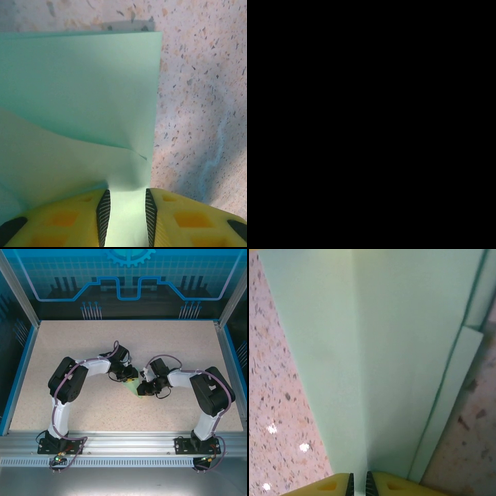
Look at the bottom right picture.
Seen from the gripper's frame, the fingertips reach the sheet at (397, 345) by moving 1.0 centimetres right, 5.0 centimetres up and 0.3 centimetres forward.
